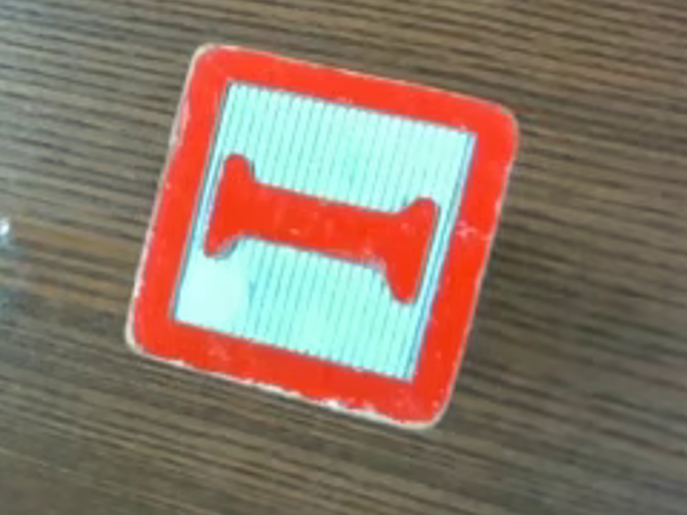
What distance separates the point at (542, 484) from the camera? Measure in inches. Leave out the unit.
7.0

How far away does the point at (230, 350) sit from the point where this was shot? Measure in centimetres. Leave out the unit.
8.5

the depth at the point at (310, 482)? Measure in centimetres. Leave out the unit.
17.6

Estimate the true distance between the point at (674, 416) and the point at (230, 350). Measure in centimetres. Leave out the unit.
11.7

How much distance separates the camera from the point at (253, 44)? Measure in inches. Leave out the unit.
6.9

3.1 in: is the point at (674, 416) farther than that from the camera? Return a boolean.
true

